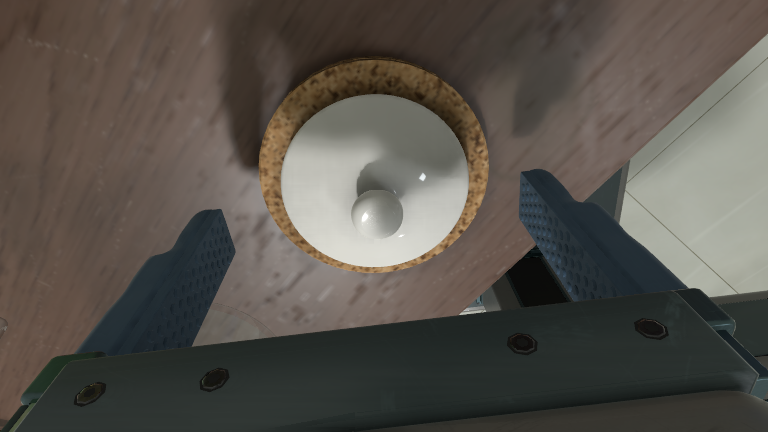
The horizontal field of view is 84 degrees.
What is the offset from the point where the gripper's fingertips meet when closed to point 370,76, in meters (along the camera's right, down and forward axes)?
(-0.001, -0.053, 0.002)

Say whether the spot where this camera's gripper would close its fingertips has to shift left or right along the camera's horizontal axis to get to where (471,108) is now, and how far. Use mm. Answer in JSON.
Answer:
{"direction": "right", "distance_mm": 42}

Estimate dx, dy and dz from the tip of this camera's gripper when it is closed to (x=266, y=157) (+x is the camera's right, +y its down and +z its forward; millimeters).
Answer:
(-45, -23, 16)

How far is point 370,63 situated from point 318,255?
0.091 metres

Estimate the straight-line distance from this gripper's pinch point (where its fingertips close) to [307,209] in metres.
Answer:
0.031

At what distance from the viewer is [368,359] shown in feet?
0.230

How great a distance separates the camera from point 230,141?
0.188 metres

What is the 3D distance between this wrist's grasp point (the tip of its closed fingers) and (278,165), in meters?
0.049

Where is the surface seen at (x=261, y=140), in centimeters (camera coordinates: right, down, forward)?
(-5.4, -3.3, 18.8)

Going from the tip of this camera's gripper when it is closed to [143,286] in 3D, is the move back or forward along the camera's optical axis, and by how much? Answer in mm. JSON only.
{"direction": "back", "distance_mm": 45}

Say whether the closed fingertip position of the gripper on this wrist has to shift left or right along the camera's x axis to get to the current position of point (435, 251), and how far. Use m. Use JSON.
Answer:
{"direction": "right", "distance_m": 0.029}

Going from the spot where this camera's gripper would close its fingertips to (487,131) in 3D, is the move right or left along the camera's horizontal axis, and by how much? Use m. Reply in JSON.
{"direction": "right", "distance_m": 0.050}

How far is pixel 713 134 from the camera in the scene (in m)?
1.074

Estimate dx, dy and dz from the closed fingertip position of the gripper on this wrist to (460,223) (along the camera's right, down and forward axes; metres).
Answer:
(0.040, 0.005, 0.036)

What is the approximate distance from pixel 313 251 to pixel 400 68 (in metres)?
0.092

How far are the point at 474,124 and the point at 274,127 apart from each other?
8.2 centimetres

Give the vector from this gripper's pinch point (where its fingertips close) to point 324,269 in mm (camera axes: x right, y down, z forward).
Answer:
(-27, 29, 59)

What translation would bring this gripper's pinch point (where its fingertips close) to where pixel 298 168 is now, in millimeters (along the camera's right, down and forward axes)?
(-30, -18, 6)

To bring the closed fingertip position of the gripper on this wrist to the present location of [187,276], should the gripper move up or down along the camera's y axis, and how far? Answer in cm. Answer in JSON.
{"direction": "down", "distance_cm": 1.9}

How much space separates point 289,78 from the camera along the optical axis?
0.176 metres
